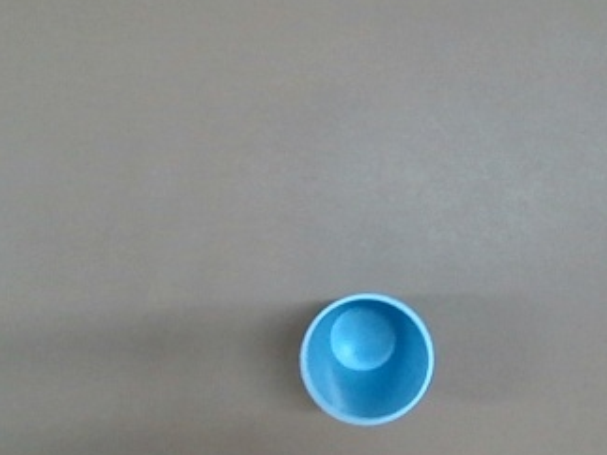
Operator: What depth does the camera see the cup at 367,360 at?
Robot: That's 529 mm.
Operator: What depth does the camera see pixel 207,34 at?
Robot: That's 543 mm.
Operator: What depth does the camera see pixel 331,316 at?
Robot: That's 499 mm.
